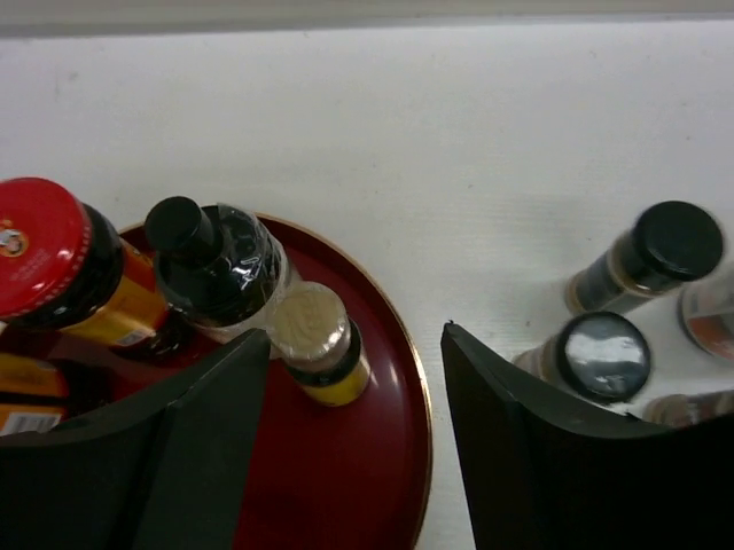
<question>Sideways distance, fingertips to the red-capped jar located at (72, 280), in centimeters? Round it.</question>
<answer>Probably 12 centimeters left.</answer>
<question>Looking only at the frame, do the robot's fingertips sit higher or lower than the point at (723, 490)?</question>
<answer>In the frame, the robot's fingertips appear higher than the point at (723, 490).</answer>
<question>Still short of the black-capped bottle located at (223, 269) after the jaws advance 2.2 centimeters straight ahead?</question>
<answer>yes</answer>
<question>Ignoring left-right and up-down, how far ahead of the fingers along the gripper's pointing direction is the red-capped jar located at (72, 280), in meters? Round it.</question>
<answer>Around 0.05 meters to go.</answer>
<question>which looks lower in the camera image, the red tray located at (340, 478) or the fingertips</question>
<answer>In the camera image, the red tray located at (340, 478) appears lower than the fingertips.</answer>
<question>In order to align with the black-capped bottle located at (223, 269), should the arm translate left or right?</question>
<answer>I'd say left.</answer>
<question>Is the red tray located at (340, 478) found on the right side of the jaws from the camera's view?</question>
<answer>no</answer>
